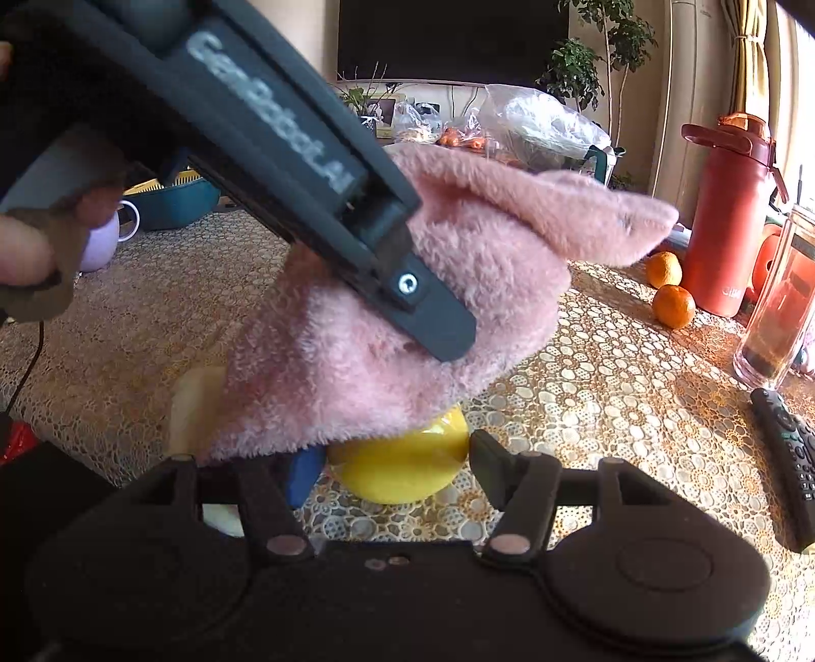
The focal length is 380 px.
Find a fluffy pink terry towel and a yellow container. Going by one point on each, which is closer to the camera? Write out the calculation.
Fluffy pink terry towel: pixel (318, 368), depth ≈ 10.5 cm
Yellow container: pixel (408, 467), depth ≈ 12.5 cm
Comparison: 10.5 < 12.5
Closer to the camera: fluffy pink terry towel
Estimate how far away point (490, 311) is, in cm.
12.5
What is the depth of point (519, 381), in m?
0.253
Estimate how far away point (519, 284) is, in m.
0.125
